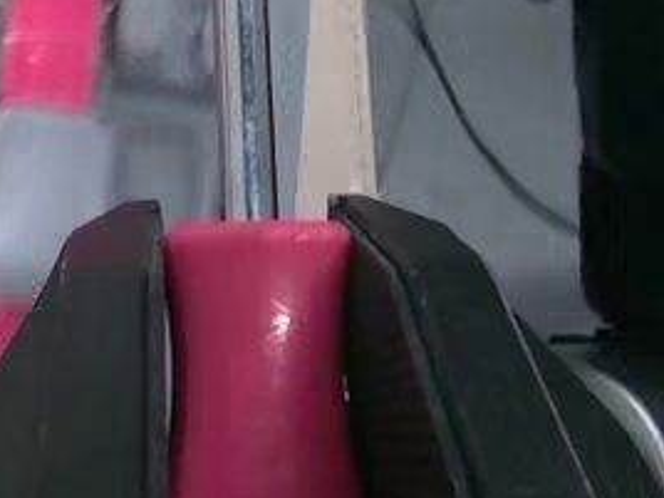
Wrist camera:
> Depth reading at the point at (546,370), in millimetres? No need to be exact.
approximately 72 mm
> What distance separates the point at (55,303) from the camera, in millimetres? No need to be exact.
approximately 76 mm
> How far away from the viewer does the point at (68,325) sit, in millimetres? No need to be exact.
approximately 73 mm
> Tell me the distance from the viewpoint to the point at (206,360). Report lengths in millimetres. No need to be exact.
approximately 84 mm
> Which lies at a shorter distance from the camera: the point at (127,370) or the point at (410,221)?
the point at (127,370)
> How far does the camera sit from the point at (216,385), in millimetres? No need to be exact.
approximately 84 mm
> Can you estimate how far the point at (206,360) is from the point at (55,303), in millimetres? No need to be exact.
approximately 15 mm
